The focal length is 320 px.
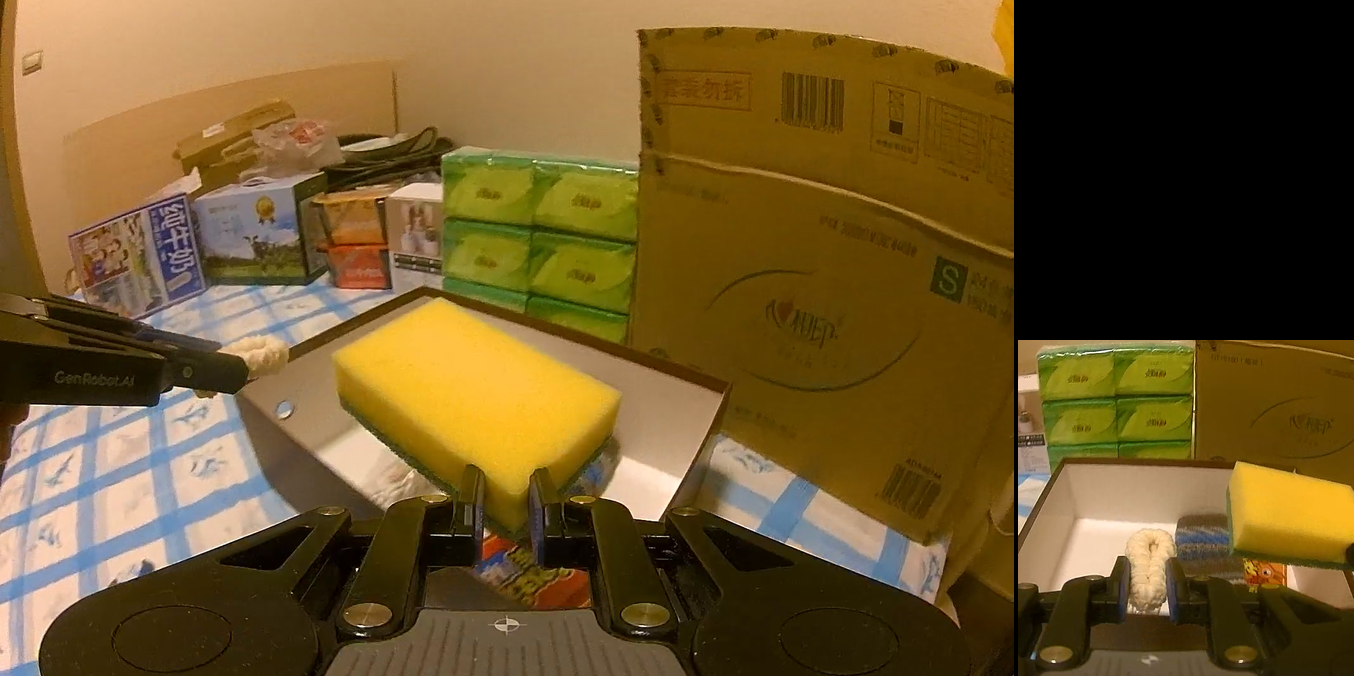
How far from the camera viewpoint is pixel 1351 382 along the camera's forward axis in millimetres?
412

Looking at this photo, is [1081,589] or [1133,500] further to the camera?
[1133,500]

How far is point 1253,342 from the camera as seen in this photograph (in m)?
0.419

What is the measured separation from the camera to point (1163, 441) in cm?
55.4

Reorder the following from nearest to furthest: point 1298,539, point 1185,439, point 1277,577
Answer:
point 1298,539 → point 1277,577 → point 1185,439

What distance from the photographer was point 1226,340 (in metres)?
0.427

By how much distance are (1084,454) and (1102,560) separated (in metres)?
0.211

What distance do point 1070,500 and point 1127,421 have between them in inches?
6.81

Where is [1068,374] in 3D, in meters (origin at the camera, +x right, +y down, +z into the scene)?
(-0.190, -0.221, 0.460)

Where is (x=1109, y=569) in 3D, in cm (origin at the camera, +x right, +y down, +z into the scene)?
(-10.5, 8.6, 42.2)

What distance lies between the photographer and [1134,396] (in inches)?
19.83

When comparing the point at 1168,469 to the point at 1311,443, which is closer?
the point at 1168,469

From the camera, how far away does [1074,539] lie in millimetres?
458

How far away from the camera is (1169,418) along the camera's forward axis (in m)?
0.533

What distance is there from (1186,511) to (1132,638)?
256 millimetres

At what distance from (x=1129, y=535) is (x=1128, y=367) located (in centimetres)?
27.1

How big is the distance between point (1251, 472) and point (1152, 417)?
34.3 cm

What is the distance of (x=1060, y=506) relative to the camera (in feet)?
1.358

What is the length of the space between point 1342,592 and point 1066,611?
291 mm

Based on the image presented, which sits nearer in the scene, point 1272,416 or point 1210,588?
point 1210,588

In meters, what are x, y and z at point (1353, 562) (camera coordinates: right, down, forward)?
(0.115, 0.038, 0.192)

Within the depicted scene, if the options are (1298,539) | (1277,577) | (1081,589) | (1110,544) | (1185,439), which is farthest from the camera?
(1185,439)

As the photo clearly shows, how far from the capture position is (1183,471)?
44.2cm
